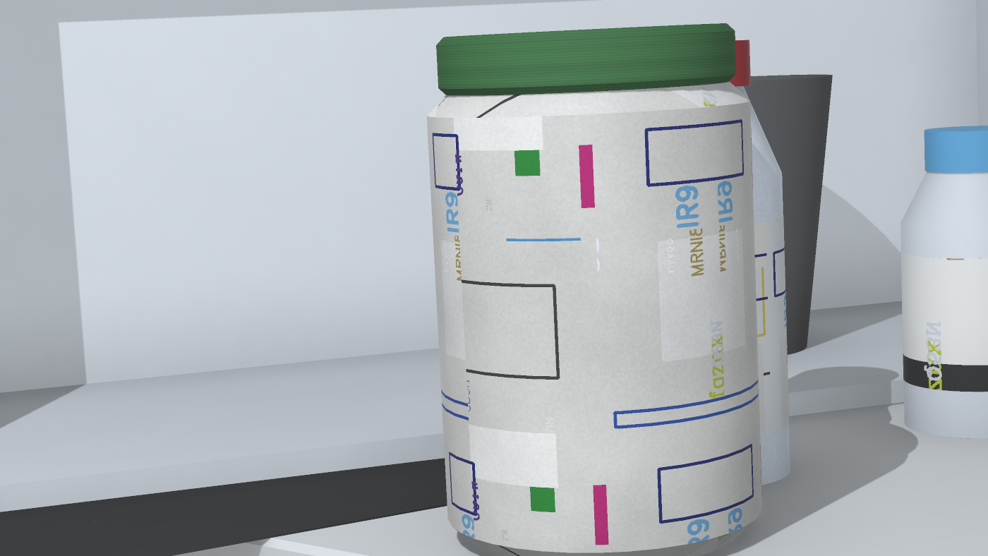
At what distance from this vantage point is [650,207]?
433 millimetres

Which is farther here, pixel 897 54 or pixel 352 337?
pixel 897 54

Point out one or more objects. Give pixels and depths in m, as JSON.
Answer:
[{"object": "jar", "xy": [596, 291], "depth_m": 0.434}]

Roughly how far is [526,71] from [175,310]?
1.007 feet

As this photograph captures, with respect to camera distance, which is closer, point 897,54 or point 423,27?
point 423,27

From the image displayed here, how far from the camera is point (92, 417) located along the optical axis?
0.630 m

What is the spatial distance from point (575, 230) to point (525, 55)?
0.143ft

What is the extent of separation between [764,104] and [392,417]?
0.180 m

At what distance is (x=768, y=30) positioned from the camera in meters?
0.772

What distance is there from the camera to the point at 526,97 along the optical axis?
1.432 ft

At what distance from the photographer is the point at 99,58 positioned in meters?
0.685

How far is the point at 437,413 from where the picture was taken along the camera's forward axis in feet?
1.993

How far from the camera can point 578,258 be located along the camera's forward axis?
0.434 meters

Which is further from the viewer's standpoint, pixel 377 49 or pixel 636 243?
pixel 377 49

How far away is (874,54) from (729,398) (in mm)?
377

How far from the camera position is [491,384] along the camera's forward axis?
448mm

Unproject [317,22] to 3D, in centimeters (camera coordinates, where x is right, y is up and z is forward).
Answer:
(-6.9, 10.0, 71.0)

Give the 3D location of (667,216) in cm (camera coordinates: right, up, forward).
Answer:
(4.2, 1.5, 43.5)
